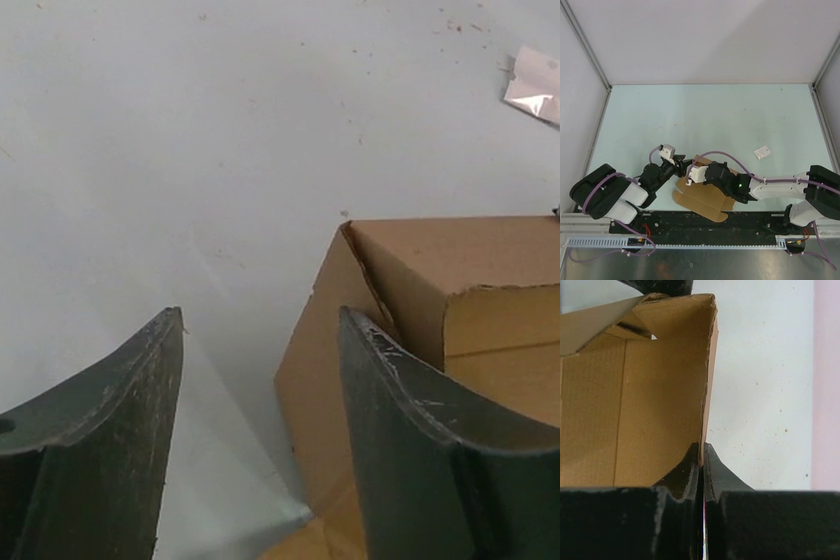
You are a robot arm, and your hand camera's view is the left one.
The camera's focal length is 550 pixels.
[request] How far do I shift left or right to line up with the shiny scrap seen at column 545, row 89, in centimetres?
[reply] Right: 20.6 centimetres.
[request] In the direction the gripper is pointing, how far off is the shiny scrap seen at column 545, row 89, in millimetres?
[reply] 248 millimetres.
